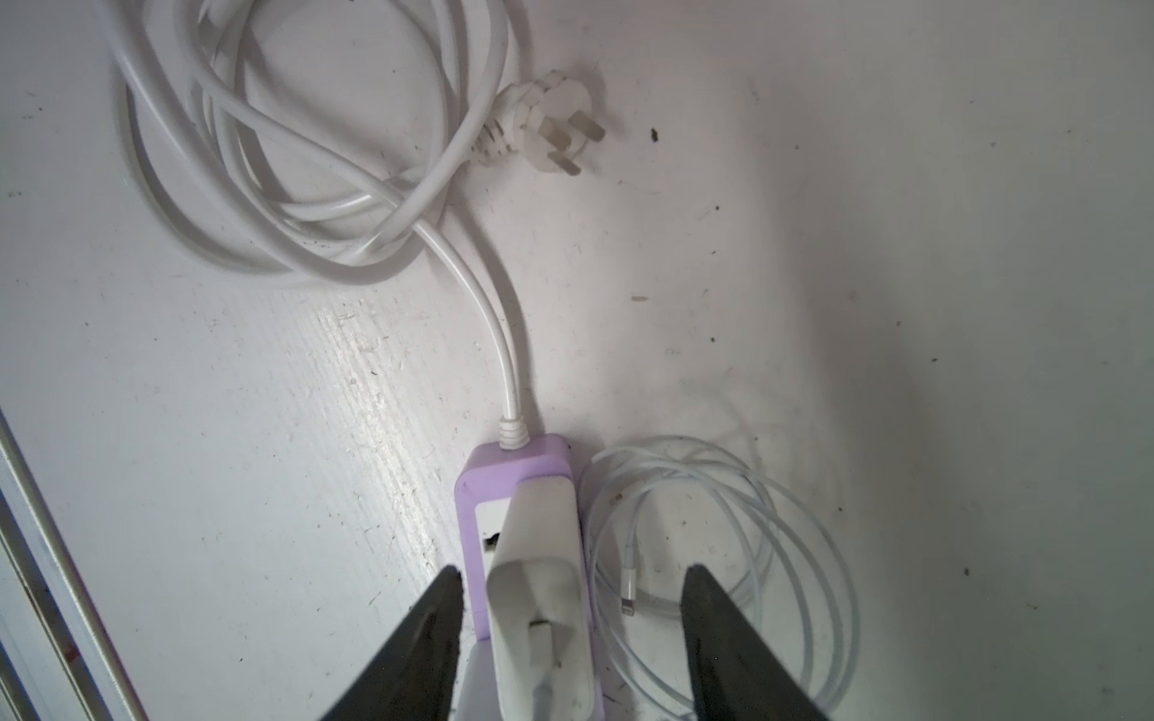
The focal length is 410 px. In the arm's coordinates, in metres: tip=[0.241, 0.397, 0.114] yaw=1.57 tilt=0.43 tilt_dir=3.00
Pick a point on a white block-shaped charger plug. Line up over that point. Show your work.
White block-shaped charger plug: at (543, 562)
Going straight down, the gripper lands at: (566, 542)
Error right in the image ~ -0.007 m
Error up in the image ~ -0.003 m
Image right, in the arm's axes = (cos(yaw), sin(yaw)) = (cos(1.57), sin(1.57)) = (0.001, 1.000)
Image up, in the arm's axes = (-sin(yaw), cos(yaw)) = (-1.000, 0.001)
Move = error right * image right + error up * image up = -0.007 * (0.001, 1.000) + (-0.003) * (-1.000, 0.001) = (0.003, -0.007) m
Target = tip + move = (0.241, 0.397) + (0.003, -0.007) = (0.244, 0.390) m
Distance to move = sqrt(0.003**2 + (-0.007)**2) = 0.008 m
Lined up before moving (within 0.02 m)? 0.008 < 0.02, so yes
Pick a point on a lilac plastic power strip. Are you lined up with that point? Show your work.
Lilac plastic power strip: at (531, 458)
Going straight down, the gripper lands at: (566, 542)
Error right in the image ~ -0.012 m
Error up in the image ~ 0.006 m
Image right, in the arm's axes = (cos(yaw), sin(yaw)) = (cos(1.57), sin(1.57)) = (0.001, 1.000)
Image up, in the arm's axes = (-sin(yaw), cos(yaw)) = (-1.000, 0.001)
Move = error right * image right + error up * image up = -0.012 * (0.001, 1.000) + 0.006 * (-1.000, 0.001) = (-0.006, -0.012) m
Target = tip + move = (0.241, 0.397) + (-0.006, -0.012) = (0.235, 0.385) m
Distance to move = sqrt((-0.006)**2 + (-0.012)**2) = 0.013 m
Lined up (within 0.02 m)? 0.013 < 0.02, so yes
